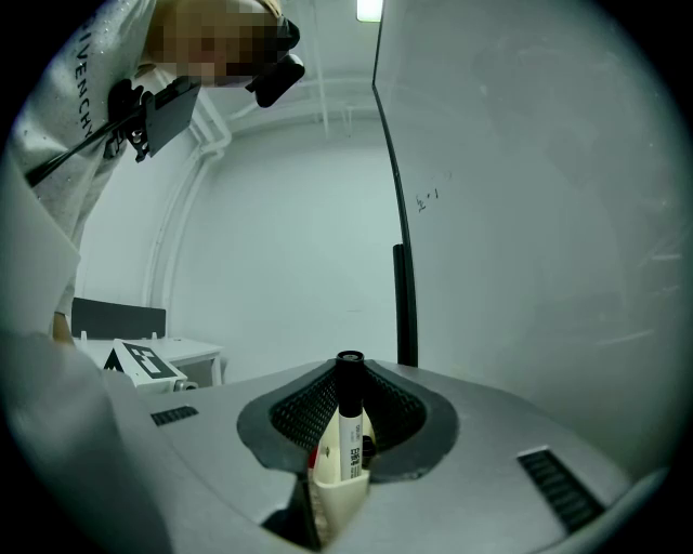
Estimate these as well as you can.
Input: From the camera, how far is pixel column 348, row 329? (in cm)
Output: 128.1
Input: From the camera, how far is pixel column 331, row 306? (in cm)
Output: 131.9
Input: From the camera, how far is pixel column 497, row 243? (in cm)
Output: 7.8
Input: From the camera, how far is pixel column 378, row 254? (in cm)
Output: 140.1
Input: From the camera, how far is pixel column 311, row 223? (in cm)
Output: 147.1
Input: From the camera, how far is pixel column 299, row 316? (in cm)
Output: 130.6
